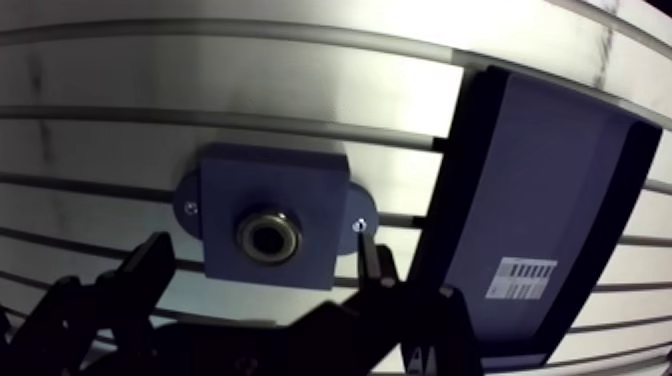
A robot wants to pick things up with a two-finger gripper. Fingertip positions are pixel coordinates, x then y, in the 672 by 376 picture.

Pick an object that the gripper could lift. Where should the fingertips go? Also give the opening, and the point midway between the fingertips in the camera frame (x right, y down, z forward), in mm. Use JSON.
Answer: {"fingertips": [[195, 206], [352, 222]], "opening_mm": 90, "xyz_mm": [-33, 9, 213]}

